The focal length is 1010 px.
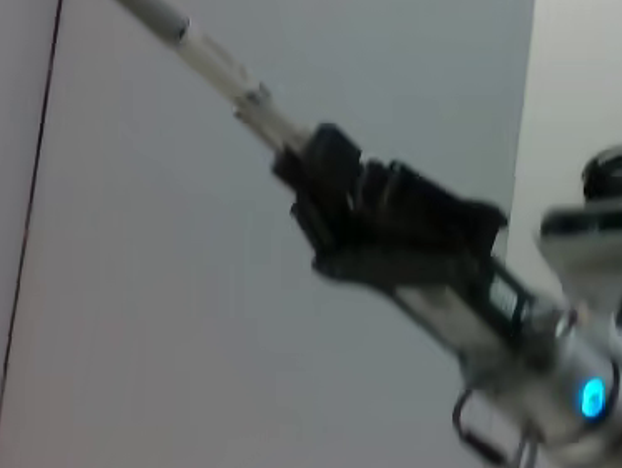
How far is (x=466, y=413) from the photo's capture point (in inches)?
30.78

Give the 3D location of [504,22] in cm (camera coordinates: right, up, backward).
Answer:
(15.6, 17.1, -80.5)

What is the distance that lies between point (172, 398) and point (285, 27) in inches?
12.24

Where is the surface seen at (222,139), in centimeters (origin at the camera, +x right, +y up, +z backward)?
(-7.2, 7.7, -82.3)

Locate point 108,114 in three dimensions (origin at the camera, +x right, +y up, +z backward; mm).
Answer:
(-163, 98, -836)

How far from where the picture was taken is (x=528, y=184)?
2608mm

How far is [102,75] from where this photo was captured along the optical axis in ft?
2.752

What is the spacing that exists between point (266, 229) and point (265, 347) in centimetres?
9.4

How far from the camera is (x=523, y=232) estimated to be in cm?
260.9

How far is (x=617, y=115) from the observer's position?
2594mm

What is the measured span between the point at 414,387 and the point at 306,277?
0.121 meters

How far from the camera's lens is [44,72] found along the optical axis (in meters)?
0.833

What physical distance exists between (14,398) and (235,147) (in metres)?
0.266

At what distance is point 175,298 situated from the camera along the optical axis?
2.687 feet

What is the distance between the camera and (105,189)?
2.728 feet

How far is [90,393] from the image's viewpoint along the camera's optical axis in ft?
2.708

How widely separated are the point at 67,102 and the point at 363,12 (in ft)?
0.825

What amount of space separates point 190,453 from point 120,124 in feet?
0.884
